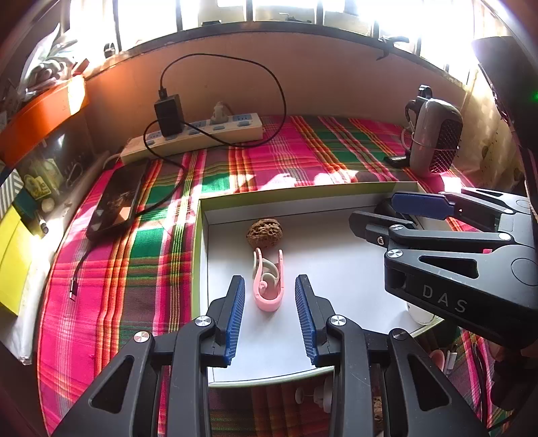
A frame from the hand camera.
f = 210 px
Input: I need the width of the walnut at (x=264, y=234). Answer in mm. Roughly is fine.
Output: 29
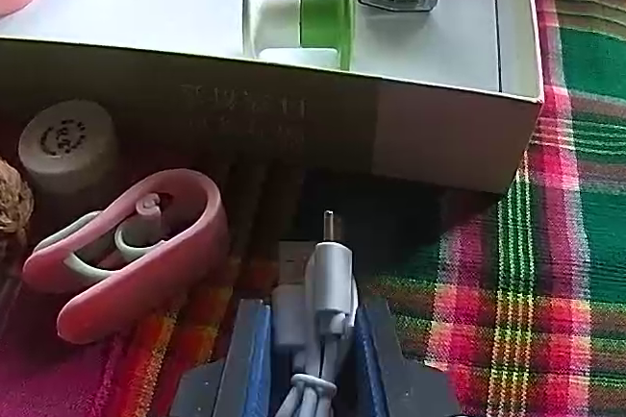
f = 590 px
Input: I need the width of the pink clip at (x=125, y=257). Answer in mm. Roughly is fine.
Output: 25
